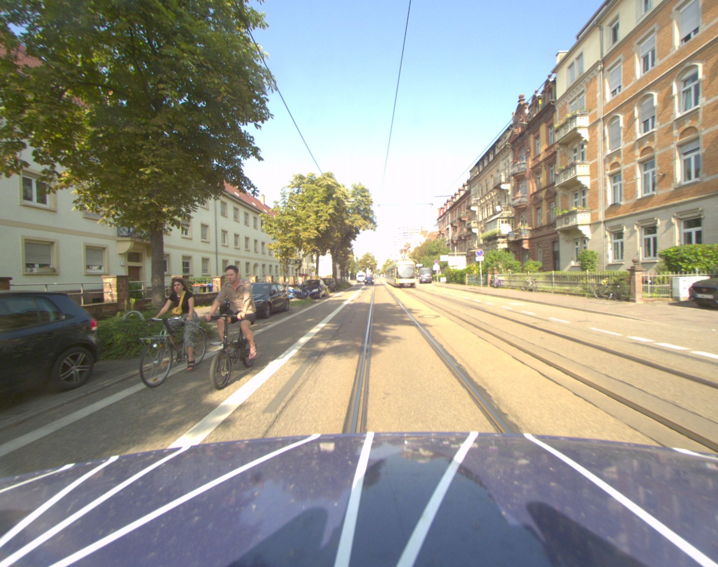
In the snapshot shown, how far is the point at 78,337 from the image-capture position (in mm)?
4739

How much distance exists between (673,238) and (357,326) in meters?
19.3

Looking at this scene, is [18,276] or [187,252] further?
[187,252]

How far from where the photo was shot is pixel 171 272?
23.2 meters

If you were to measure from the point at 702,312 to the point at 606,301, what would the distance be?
3.69m

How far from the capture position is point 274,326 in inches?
438

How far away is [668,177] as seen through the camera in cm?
1672

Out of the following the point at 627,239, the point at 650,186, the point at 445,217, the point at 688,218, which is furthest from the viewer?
the point at 445,217

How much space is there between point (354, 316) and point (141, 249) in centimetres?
1633

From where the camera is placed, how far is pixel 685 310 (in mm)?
10574

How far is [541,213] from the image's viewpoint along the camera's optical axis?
3082cm

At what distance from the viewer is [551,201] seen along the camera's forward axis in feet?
93.0

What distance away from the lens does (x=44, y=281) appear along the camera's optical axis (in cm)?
1463

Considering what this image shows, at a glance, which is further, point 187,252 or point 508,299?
point 187,252

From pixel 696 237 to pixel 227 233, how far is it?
3560 cm

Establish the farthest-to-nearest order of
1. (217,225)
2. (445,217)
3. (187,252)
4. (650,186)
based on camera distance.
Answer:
(445,217)
(217,225)
(187,252)
(650,186)

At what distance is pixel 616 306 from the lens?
12336 mm

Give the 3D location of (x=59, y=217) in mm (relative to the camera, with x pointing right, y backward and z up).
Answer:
(-14384, -15257, 3153)

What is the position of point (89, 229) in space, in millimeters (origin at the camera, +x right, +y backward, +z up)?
(-14299, -16835, 2884)

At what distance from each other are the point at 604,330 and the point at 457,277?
32674 mm

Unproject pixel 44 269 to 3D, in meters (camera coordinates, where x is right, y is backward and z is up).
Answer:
(-14.41, -14.65, 0.66)

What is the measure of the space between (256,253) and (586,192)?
3591 cm

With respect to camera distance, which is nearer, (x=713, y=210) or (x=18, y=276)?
(x=18, y=276)
